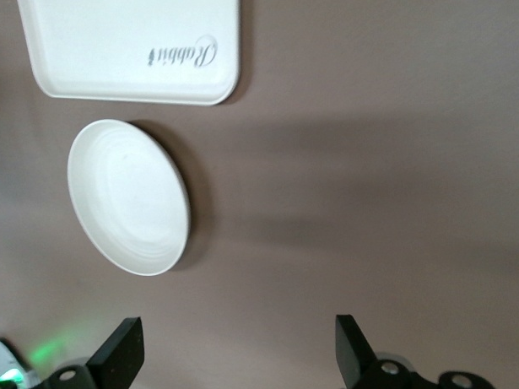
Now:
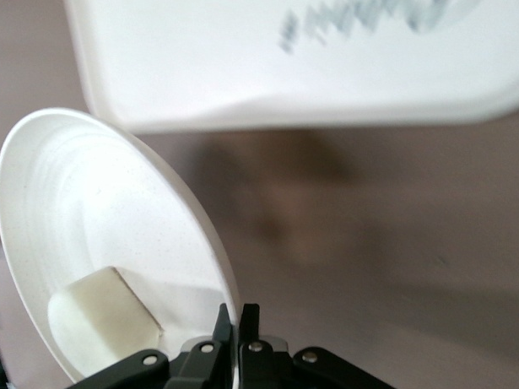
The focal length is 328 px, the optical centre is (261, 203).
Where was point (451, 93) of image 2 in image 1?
[211, 88]
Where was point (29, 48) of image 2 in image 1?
out of view
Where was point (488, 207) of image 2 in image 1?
[227, 137]
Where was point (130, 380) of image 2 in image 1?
on the gripper
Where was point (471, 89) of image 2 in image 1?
[216, 88]
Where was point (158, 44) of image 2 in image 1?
[82, 43]
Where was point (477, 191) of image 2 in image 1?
[223, 131]
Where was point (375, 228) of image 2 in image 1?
[191, 149]
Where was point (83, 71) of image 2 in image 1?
[28, 49]
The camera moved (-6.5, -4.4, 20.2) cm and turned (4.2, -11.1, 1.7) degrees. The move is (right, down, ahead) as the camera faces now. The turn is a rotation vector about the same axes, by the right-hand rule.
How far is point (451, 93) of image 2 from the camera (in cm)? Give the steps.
Same point in image 1: (211, 88)
Lens distortion: small
Corrected for the turn = (211, 88) rotated by (-4.2, 11.1, -1.7) degrees = (272, 116)
Parallax in x = 272 - 451 = -179 px
Pixels from centre = 272 - 261 = 11 px
Depth = (focal length * move right - pixels from centre * move ahead) / parallax = (328 * (-6.5) - 11 * 20.2) / (-179) = (-2132 - 222.2) / (-179) = -2354.2 / (-179) = 13.2 cm
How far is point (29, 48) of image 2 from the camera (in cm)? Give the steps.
Same point in image 1: out of view, so can't triangulate
Estimated depth ~ 34.0 cm
